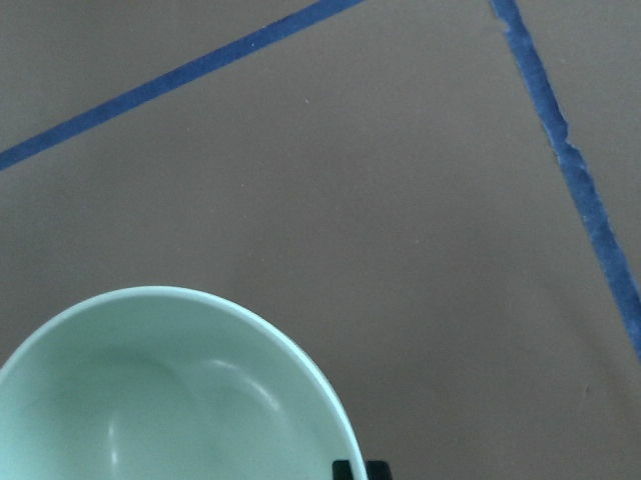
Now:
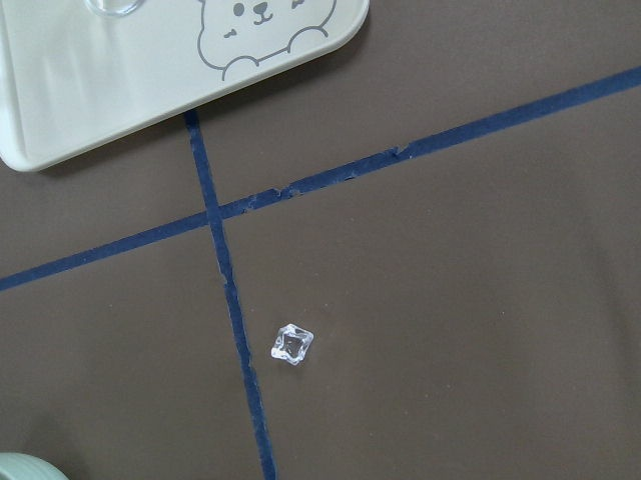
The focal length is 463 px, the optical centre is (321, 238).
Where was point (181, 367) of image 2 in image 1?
[447, 166]
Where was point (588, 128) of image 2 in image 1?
out of view
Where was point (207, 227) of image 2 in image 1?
out of view
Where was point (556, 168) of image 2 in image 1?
out of view
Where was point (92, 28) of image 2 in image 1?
out of view
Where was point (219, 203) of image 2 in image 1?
out of view
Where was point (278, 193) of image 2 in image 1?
out of view
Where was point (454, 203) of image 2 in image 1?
out of view
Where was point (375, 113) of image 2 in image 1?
out of view
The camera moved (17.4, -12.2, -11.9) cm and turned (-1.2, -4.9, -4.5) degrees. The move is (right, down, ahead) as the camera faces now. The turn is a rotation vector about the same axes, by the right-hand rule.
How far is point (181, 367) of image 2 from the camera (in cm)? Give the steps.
In image 1: (447, 166)
Lens distortion: small
With the camera's turn undone = (447, 166) rotated by (1.2, 4.9, 4.5) degrees = (497, 166)
Shift in x = 497 − 181 = 316 px
Pixels from centre = 497 − 321 = 176 px
Depth = (focal length × move right − pixels from centre × move ahead) / shift = (463 × 17.4 − 176 × (-11.9)) / 316 = (8056.2 − (-2094.4)) / 316 = 10150.6 / 316 = 32.1 cm
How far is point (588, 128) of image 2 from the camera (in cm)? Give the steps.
In image 1: out of view, so can't triangulate
Depth by eye ≈ 25.4 cm
